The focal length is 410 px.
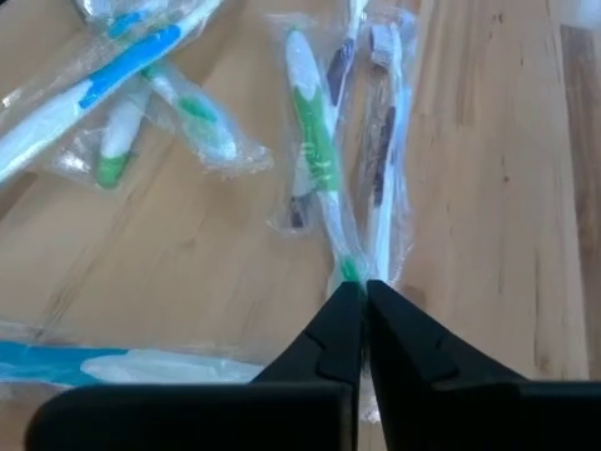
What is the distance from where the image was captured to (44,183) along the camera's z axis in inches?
6.61

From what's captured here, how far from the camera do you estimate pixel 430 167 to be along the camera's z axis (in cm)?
17.7

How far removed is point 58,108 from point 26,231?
0.05 metres

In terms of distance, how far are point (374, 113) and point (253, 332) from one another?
0.12 m

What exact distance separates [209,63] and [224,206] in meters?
0.09

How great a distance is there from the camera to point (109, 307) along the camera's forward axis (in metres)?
0.14

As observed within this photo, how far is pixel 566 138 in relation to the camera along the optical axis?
18.8 cm

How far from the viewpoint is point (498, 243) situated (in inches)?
6.15

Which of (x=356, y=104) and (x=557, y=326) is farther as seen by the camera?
(x=356, y=104)

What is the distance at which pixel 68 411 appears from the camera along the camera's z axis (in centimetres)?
3.6

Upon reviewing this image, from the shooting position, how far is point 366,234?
6.10 inches

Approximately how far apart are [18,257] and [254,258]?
0.276ft

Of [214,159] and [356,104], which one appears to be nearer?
[214,159]

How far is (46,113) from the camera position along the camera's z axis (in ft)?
0.53

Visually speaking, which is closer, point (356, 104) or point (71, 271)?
point (71, 271)

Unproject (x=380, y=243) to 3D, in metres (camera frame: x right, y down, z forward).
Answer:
(0.030, 0.007, 0.152)

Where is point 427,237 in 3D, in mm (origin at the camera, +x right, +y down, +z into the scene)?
(50, 5, 157)

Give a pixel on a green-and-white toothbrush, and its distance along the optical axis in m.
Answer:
(314, 138), 0.170 m
